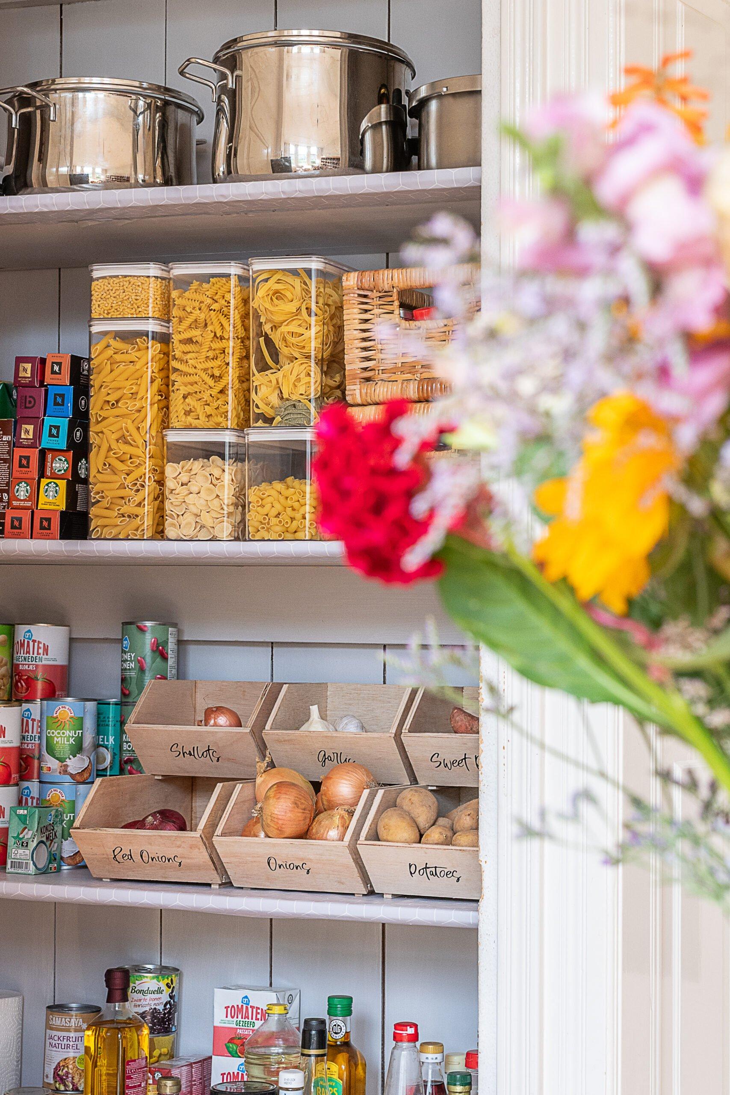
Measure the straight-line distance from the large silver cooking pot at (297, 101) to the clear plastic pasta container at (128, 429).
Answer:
0.48 meters.
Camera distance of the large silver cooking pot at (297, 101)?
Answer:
2.37 meters.
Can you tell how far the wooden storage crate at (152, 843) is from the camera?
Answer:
2.38 meters.
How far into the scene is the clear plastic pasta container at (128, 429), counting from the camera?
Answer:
2.44 meters.
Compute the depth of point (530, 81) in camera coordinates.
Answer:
2.16 meters.
